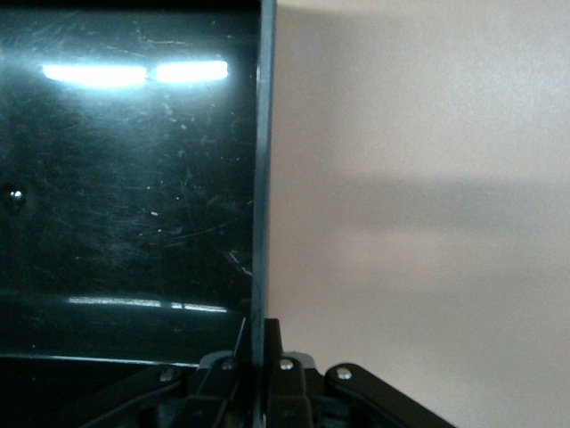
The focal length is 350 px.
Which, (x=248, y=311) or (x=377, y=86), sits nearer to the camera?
(x=377, y=86)

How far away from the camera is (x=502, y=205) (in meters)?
0.201

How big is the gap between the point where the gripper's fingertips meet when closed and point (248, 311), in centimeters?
5.1

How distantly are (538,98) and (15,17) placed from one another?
281mm

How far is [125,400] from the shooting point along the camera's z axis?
99mm

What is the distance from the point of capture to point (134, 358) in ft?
0.733

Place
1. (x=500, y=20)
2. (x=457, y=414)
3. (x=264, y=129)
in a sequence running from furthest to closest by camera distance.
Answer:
(x=457, y=414)
(x=500, y=20)
(x=264, y=129)

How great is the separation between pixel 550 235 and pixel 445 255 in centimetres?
6.3

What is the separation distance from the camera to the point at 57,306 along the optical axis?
21.8 centimetres

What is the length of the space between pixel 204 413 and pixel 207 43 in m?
0.169

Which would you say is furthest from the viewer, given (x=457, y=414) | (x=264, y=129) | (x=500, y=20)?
(x=457, y=414)

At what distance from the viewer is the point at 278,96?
18.9 cm

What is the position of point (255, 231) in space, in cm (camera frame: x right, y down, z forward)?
(-1.1, 0.5, 11.4)

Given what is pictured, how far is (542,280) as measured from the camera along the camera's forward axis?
0.212 m

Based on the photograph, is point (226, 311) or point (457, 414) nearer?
point (226, 311)

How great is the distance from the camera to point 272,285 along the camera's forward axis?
0.216m

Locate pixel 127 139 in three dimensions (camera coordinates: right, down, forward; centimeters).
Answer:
(-8.9, -4.3, 19.2)

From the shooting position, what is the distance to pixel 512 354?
225 millimetres

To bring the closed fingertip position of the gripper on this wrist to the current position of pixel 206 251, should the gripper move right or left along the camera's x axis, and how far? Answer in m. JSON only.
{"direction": "left", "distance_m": 0.038}

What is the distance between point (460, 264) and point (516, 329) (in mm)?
61

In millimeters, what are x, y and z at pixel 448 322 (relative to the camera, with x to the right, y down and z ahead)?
(104, 69, 220)

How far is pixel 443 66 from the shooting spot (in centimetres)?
18.3

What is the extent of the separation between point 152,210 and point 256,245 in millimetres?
110

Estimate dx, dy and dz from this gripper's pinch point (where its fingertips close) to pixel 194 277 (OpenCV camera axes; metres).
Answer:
(-0.046, -0.022, 0.047)

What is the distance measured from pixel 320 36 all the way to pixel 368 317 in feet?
0.553

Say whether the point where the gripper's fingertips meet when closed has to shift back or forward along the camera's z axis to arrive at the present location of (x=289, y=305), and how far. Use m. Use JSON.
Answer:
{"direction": "forward", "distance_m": 0.056}
